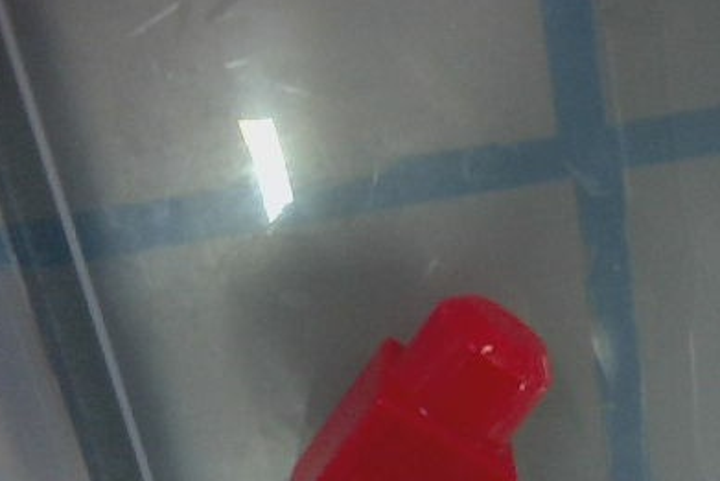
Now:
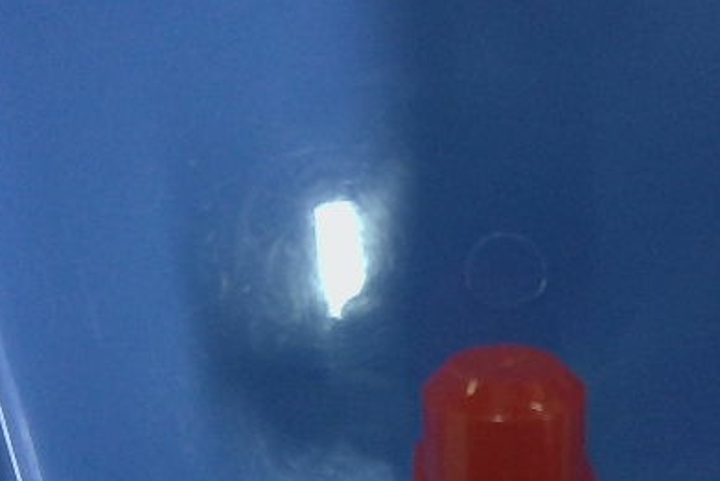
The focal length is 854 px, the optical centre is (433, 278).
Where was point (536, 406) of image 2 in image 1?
moved
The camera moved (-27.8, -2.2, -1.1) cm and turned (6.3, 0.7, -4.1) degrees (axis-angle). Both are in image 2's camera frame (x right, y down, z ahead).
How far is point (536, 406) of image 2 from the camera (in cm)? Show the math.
Same point in image 1: it moved, so can't triangulate
Depth ~ 13.3 cm
